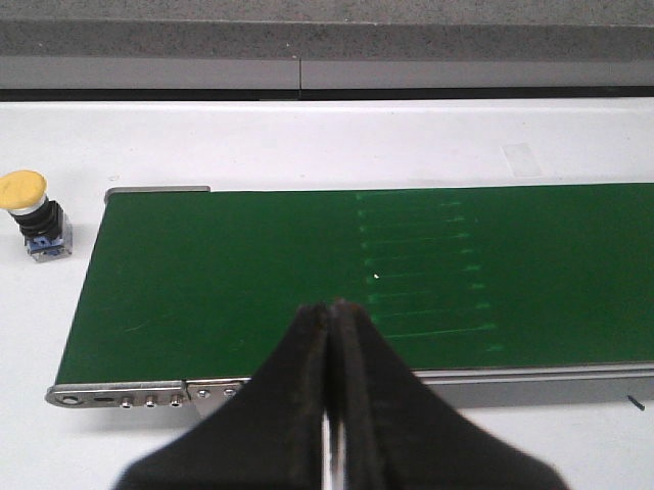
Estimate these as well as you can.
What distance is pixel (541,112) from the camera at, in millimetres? About 567 millimetres.
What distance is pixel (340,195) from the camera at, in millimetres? About 389 millimetres.
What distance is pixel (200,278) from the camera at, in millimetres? About 340 millimetres.
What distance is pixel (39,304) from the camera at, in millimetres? About 400 millimetres.
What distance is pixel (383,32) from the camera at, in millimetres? About 499 millimetres.
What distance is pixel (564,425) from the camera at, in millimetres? About 357 millimetres.
